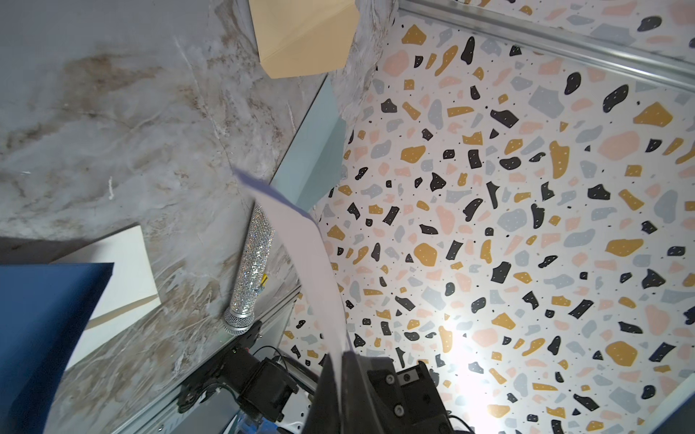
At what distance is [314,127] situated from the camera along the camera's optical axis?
41.7 centimetres

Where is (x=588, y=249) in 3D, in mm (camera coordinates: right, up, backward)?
(561, -49, -556)

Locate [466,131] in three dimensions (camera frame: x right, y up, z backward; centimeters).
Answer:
(29.1, 20.9, -57.4)

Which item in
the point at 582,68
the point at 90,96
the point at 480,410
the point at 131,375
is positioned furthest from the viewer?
the point at 480,410

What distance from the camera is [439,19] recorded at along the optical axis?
1.748ft

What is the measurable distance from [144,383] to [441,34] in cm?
80.1

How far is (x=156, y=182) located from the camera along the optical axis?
0.217 m

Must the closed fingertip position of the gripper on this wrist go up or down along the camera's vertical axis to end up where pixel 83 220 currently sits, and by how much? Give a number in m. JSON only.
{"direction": "up", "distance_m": 0.055}

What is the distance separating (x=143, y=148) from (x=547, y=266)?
2.539 feet

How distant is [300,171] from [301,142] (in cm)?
5.4

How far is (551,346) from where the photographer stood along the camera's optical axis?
61.9 centimetres

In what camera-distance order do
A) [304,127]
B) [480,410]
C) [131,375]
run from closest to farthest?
[131,375] → [304,127] → [480,410]

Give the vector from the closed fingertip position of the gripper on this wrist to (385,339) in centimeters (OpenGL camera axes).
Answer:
(12.6, -26.9, -63.9)

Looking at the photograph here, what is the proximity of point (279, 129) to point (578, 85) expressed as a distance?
2.009 feet

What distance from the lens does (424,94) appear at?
22.90 inches

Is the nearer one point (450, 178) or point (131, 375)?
point (131, 375)

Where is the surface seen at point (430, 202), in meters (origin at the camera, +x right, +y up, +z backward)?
(0.224, 0.056, -0.627)

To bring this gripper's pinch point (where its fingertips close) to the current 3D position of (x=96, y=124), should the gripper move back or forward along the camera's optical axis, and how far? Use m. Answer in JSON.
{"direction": "forward", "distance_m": 0.068}

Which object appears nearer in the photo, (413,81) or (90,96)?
(90,96)

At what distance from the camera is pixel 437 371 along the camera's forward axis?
70.9cm

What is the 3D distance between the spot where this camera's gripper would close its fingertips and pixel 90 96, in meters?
0.215

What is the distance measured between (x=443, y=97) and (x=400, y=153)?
0.492 feet

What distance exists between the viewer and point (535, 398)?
65.2 centimetres

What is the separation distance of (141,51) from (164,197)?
4.42 inches

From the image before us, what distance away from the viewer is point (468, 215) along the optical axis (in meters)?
0.609

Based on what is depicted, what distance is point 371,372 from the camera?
0.179m

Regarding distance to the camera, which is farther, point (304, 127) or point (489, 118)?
point (489, 118)
